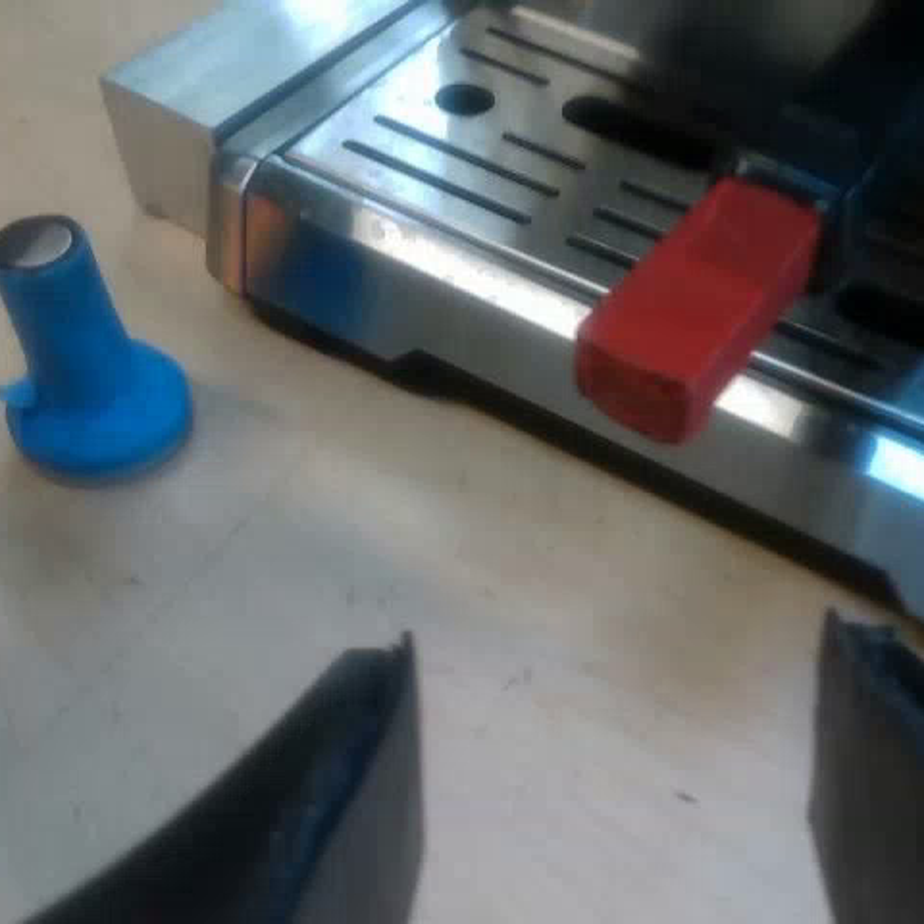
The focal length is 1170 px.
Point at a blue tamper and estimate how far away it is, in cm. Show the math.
Pixel: (74, 359)
Opposite edges: (3, 401), (119, 318)
Size in pixels = √((119 − 3)² + (401 − 318)²) = 143 px
Actual size ≈ 4.4 cm
Distance from the camera = focal length × actual size ÷ size in pixels = 1170 × 4.4 ÷ 143 = 36.0 cm
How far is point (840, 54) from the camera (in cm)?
23.0
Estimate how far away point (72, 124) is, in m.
0.486
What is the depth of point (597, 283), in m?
0.322
